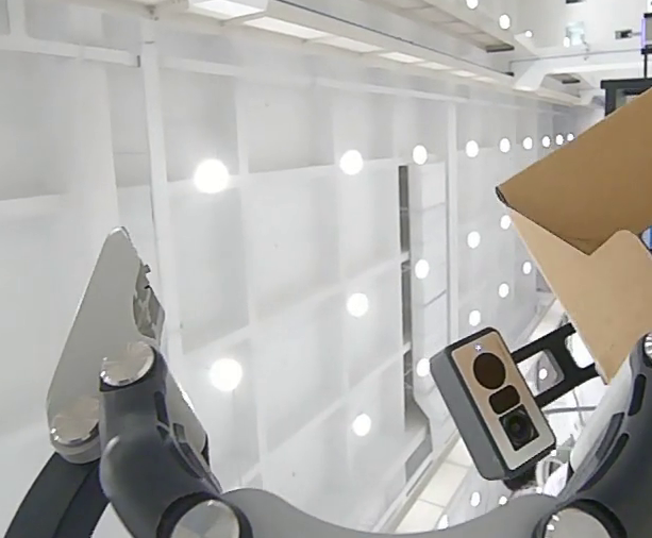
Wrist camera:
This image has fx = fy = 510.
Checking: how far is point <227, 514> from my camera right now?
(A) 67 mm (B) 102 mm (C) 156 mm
(A)

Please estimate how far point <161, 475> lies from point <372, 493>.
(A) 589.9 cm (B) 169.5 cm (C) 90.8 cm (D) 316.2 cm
(A)

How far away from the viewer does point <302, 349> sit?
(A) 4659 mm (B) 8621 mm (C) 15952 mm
(A)

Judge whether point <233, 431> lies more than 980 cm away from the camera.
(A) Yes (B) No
(B)

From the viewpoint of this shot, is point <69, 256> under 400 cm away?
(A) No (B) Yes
(B)

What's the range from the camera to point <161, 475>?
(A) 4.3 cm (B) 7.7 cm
(B)

